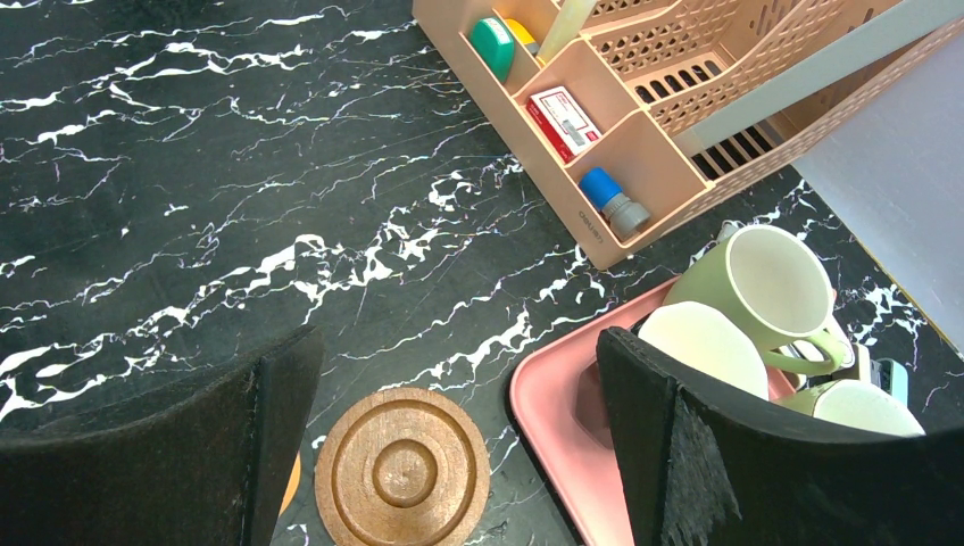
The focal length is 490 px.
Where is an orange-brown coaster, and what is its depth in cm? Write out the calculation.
Location: (402, 457)
Endpoints: (316, 466), (488, 466)
Size in the image = 488 − 316 = 172 px
True size ≈ 10.7 cm
Depth = focal length × true size / size in the image = 490 × 10.7 / 172 = 30.5 cm
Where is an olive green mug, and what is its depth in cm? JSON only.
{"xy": [757, 279], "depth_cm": 34.9}
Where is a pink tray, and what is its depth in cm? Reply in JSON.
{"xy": [554, 391], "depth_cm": 36.0}
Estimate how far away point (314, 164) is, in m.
0.397
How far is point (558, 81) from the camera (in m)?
0.437
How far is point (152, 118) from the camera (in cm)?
38.1
